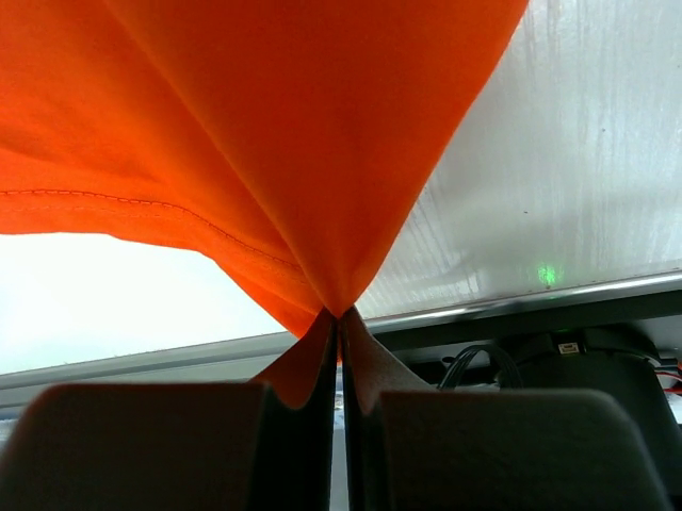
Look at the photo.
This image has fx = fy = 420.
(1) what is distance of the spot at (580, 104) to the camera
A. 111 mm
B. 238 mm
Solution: A. 111 mm
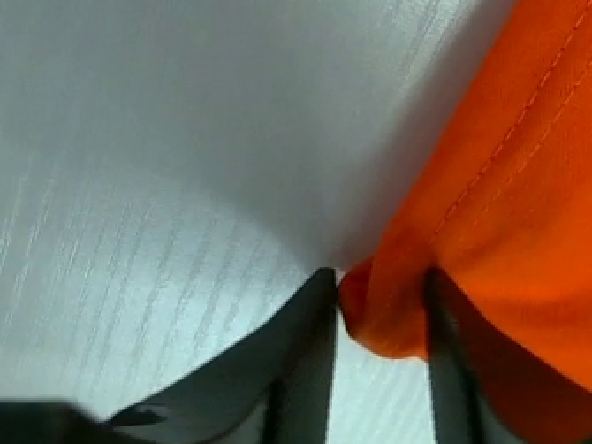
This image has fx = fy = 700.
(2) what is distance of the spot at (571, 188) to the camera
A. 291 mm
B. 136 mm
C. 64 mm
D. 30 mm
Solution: B. 136 mm
